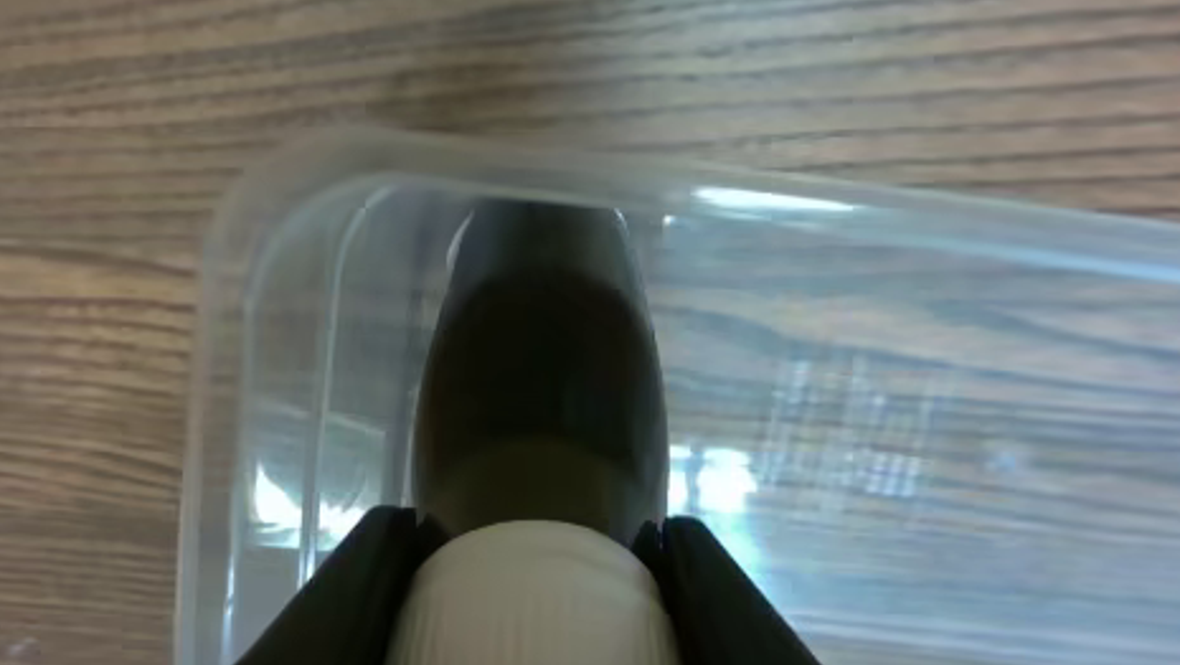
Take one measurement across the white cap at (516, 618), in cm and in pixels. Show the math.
Actual span ≈ 2.4 cm
Opposite edges: (399, 618), (666, 618)
Span in the image = 666 − 399 = 267 px
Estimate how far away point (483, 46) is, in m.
0.187
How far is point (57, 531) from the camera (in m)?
0.219
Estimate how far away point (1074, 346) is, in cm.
19.5
